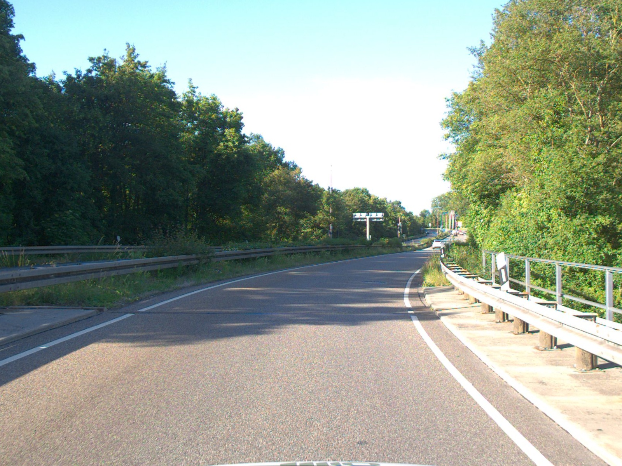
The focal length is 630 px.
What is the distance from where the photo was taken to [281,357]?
777cm

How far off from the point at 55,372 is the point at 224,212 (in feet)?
142

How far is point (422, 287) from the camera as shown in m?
19.9

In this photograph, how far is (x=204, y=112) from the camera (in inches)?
2005

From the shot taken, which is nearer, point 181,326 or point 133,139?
point 181,326

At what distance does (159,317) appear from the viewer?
1070cm

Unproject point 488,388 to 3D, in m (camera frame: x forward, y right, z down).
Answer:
(6.57, 1.85, 1.54)

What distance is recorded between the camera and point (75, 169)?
31057 millimetres

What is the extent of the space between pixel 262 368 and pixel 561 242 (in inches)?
502

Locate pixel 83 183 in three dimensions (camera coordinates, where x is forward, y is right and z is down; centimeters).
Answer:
(3171, -1158, -241)

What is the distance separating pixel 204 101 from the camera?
50.3 m

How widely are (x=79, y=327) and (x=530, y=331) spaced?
6779 mm

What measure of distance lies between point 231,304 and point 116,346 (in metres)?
5.06

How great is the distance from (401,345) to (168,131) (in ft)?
112

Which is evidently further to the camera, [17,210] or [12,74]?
[17,210]

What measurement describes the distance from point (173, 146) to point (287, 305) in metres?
28.5

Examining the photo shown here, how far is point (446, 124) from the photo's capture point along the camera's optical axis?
110ft

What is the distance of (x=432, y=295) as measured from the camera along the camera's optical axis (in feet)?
53.2

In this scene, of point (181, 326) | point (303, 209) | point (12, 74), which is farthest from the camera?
point (303, 209)

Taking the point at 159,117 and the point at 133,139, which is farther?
the point at 159,117

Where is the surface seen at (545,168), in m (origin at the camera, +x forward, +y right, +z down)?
(18.21, 6.74, -1.76)

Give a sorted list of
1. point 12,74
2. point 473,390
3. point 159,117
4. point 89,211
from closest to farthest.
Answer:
point 473,390, point 12,74, point 89,211, point 159,117

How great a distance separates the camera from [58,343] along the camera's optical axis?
26.5 feet
